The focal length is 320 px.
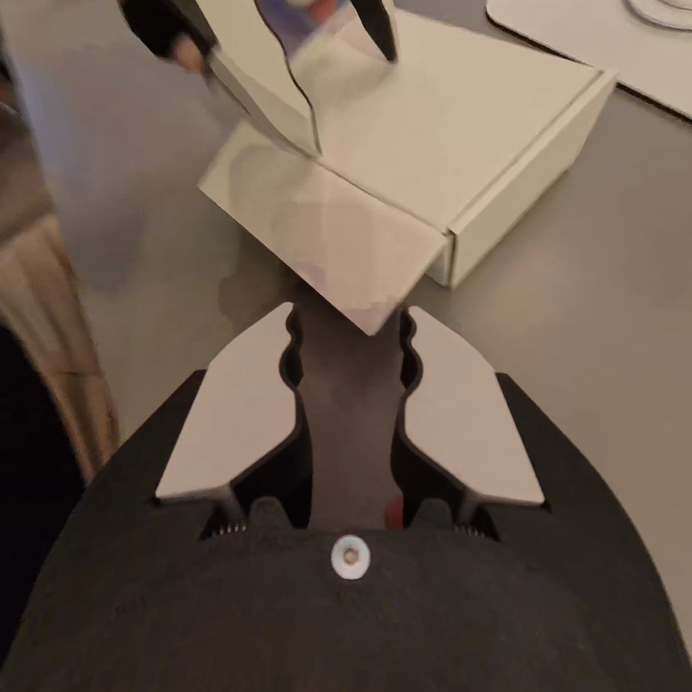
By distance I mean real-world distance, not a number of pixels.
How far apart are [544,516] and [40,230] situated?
1.441ft

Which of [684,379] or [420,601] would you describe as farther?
[684,379]

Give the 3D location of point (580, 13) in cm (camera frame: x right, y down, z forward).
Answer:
(15.7, -22.4, 20.6)

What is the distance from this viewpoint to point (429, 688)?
1.56 inches

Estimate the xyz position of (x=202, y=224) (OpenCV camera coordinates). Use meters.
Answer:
(-0.108, -0.093, 0.241)

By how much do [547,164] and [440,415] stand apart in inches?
5.62

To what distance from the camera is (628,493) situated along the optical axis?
0.137 meters

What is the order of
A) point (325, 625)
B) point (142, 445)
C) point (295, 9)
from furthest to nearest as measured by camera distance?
point (295, 9) > point (142, 445) > point (325, 625)

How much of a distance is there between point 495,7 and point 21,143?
252.4 centimetres

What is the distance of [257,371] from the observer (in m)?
0.091

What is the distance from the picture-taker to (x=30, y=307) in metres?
0.267

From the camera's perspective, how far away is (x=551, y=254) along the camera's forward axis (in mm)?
171

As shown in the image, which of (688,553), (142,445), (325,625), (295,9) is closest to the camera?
(325,625)

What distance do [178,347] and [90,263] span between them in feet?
0.405

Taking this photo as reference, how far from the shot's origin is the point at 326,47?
0.605 ft

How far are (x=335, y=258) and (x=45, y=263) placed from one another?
29.9cm

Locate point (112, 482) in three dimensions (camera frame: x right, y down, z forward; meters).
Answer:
(-0.045, 0.026, 0.064)

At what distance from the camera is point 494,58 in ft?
0.500

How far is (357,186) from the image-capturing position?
0.152 m

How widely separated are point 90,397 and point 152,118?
25.7cm

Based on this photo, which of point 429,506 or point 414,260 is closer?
point 429,506

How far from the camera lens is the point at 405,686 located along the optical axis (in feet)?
0.131

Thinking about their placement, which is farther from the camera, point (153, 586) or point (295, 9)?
point (295, 9)
